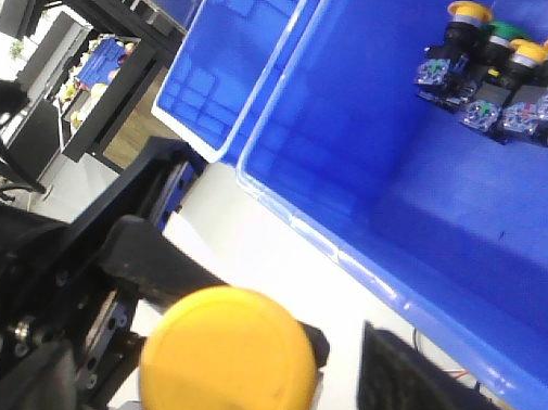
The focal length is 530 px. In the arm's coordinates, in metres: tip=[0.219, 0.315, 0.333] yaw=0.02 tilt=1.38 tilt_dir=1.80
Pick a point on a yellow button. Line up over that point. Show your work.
Yellow button: pixel (227, 364)
Where the gripper would land: (220, 375)
Error right in the image ≈ 0.006 m
Error up in the image ≈ -0.002 m
Image right, in the arm's axes = (cos(yaw), sin(yaw)) = (cos(0.02), sin(0.02)) = (1.000, 0.020)
Image up, in the arm's axes = (-sin(yaw), cos(yaw)) = (-0.020, 1.000)
Move = error right · image right + error up · image up = 0.006 · (1.000, 0.020) + (-0.002) · (-0.020, 1.000) = (0.006, -0.002) m
New position = tip + move = (0.219, 0.315) + (0.006, -0.002) = (0.225, 0.313) m
Distance to move = √(0.006² + (-0.002)²) = 0.006 m
Lined up before moving (within 0.02 m)? 0.006 < 0.02, so yes
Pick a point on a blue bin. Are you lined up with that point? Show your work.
Blue bin: pixel (437, 214)
Where the gripper would land: (220, 375)
Error right in the image ≈ -0.004 m
Error up in the image ≈ 0.330 m
Image right, in the arm's axes = (cos(yaw), sin(yaw)) = (cos(0.02), sin(0.02)) = (1.000, 0.020)
Image up, in the arm's axes = (-sin(yaw), cos(yaw)) = (-0.020, 1.000)
Move = error right · image right + error up · image up = -0.004 · (1.000, 0.020) + 0.330 · (-0.020, 1.000) = (-0.011, 0.330) m
New position = tip + move = (0.219, 0.315) + (-0.011, 0.330) = (0.208, 0.645) m
Distance to move = √((-0.011)² + 0.330²) = 0.330 m
Lined up (within 0.02 m)? 0.330 ≥ 0.02, so no
